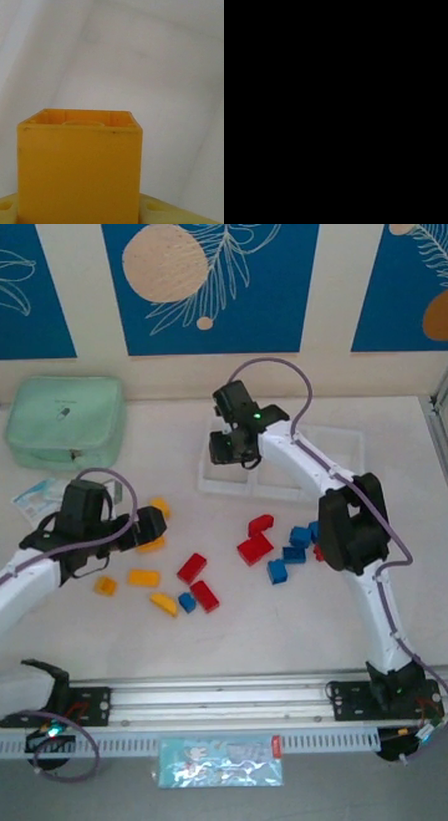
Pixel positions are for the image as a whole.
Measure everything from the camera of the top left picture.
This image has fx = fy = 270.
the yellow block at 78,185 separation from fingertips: 2.3 cm
